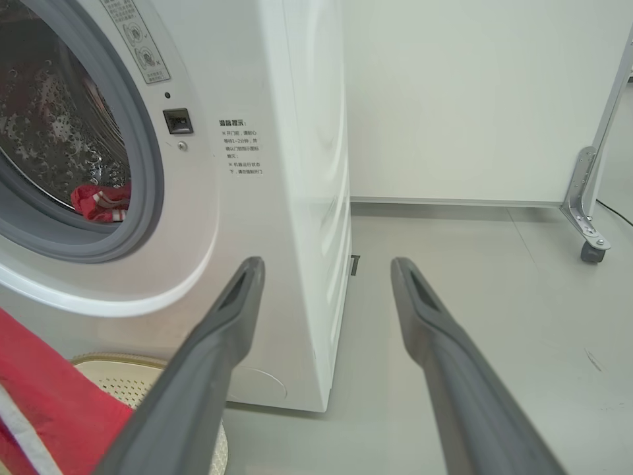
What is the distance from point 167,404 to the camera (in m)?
0.06

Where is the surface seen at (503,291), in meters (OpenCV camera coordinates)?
(0.427, 0.123, 0.732)

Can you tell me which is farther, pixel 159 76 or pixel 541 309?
pixel 541 309

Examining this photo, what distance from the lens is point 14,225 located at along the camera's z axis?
395 millimetres

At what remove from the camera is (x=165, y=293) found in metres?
0.41

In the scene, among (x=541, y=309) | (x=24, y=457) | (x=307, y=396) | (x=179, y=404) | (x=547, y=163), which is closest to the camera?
(x=179, y=404)

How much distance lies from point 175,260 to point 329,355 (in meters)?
0.28

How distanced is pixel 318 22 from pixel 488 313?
0.62 meters

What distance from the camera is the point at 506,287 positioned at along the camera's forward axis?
2.438 ft

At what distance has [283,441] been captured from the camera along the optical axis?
48.6cm

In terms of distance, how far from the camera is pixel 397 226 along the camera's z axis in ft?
3.27

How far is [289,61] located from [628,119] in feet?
7.76

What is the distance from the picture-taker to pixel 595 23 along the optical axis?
2.145ft

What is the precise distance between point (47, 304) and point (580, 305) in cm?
98.1

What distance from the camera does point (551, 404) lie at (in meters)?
0.51

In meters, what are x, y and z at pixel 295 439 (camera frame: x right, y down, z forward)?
(-0.034, 0.317, 0.487)

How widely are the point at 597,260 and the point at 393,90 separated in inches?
25.68

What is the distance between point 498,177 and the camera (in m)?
0.87

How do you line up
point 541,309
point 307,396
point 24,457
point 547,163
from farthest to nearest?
point 547,163, point 541,309, point 307,396, point 24,457

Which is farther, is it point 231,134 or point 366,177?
point 366,177

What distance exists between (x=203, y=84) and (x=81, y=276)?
0.33 metres

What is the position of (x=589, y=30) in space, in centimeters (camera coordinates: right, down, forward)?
(55.8, -42.4, 66.2)
